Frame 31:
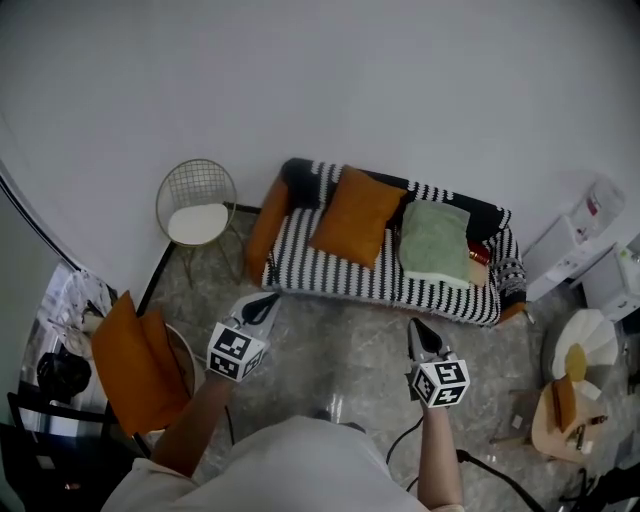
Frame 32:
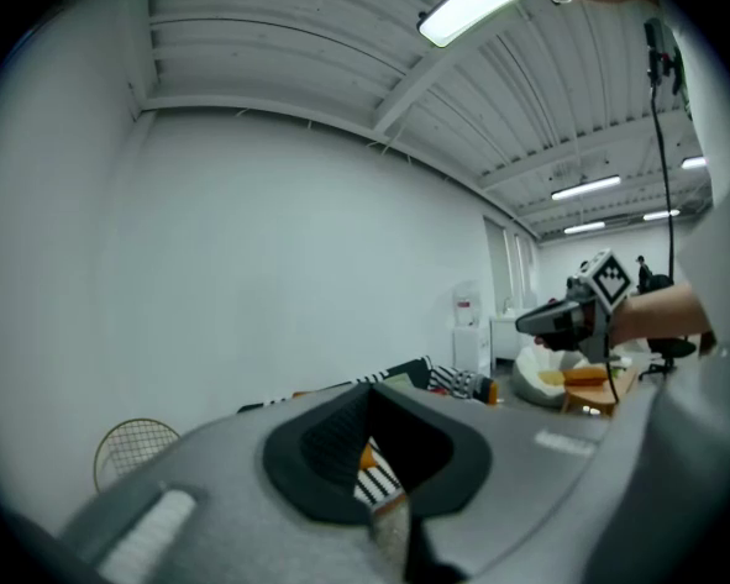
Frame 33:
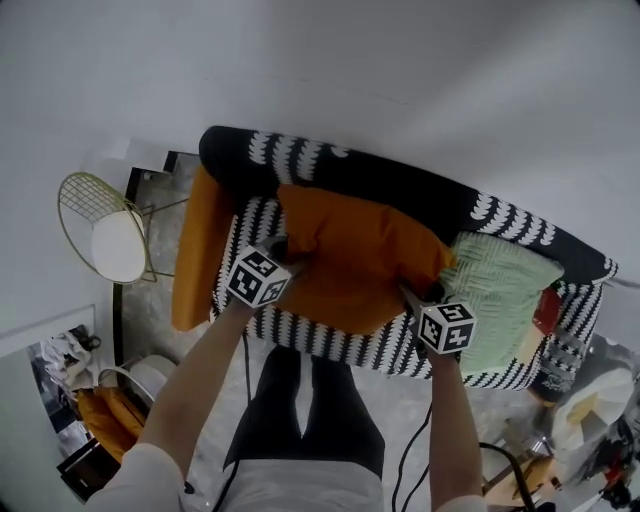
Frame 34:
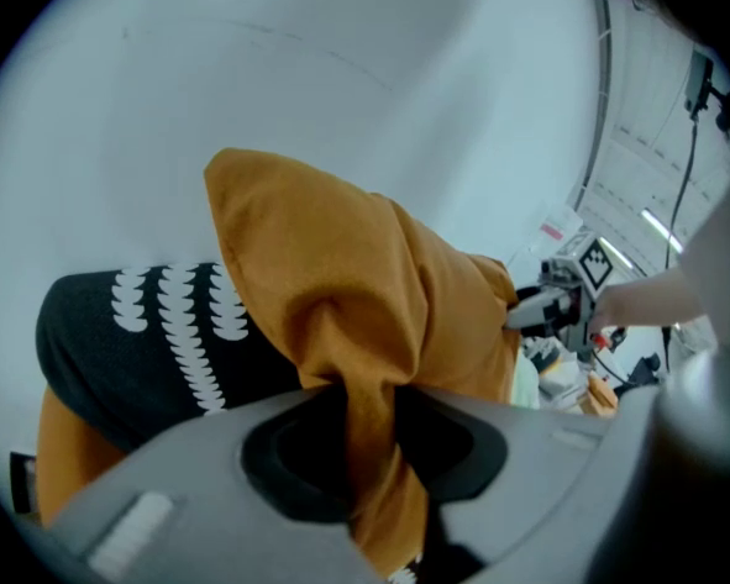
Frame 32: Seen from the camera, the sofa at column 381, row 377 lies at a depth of 169 centimeters.
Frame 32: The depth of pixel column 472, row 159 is 230 centimeters.
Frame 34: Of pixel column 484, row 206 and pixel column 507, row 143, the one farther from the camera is pixel column 484, row 206.
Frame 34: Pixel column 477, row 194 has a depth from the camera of 55 centimeters.
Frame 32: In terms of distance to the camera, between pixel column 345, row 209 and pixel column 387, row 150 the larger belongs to pixel column 387, row 150.
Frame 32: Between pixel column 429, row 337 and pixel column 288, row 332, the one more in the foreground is pixel column 288, row 332.
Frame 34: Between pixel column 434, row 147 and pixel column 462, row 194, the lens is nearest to pixel column 434, row 147.
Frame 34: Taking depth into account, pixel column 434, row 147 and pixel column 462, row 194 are 22 centimeters apart.
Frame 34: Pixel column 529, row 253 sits 141 centimeters from the camera.
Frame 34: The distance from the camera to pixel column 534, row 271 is 138 centimeters.
